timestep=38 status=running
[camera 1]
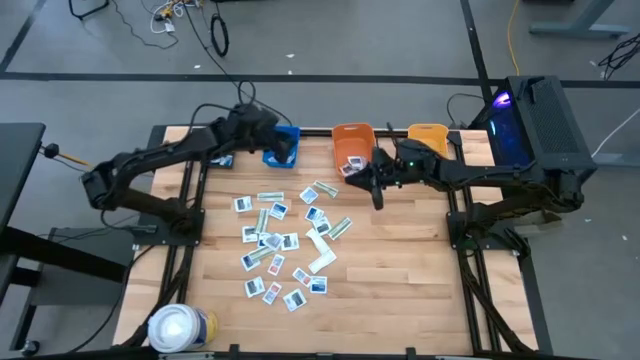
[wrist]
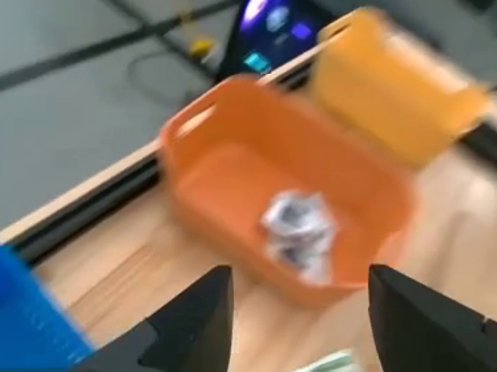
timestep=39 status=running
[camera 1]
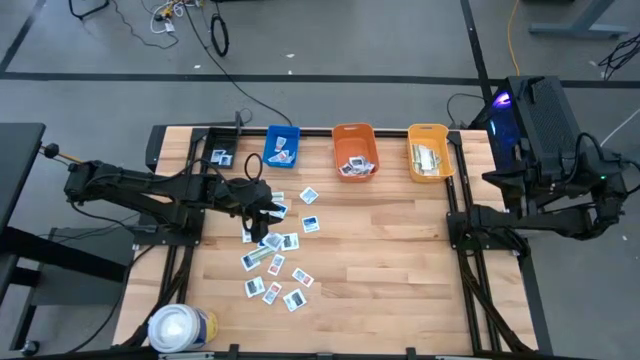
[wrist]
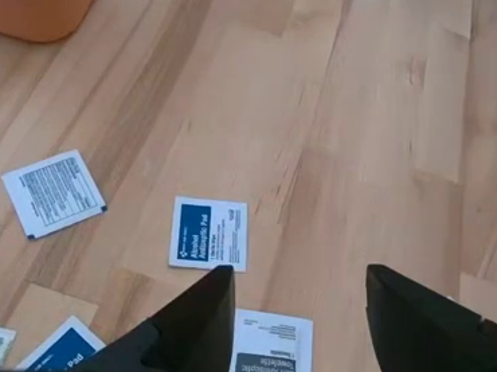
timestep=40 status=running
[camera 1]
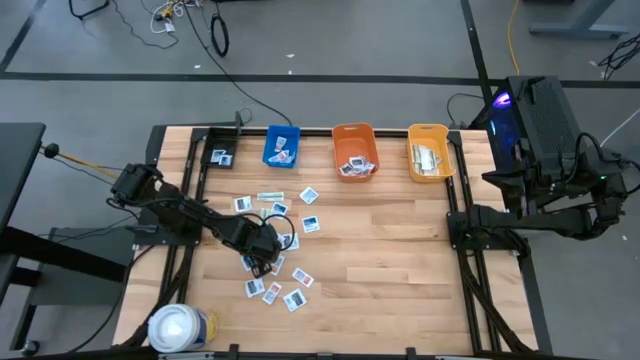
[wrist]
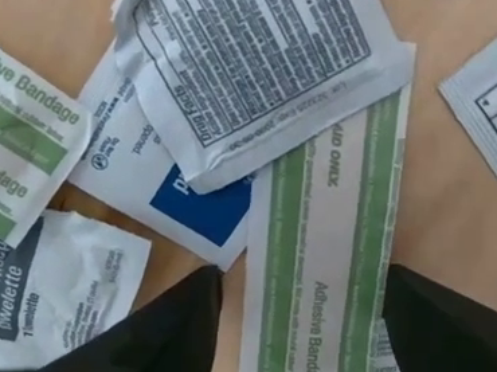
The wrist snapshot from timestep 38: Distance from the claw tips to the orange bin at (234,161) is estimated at three hundred thirty-five millimetres.
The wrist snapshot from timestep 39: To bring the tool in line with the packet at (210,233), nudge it left.
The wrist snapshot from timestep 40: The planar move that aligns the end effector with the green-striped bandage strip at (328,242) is five millimetres right and thirteen millimetres up.
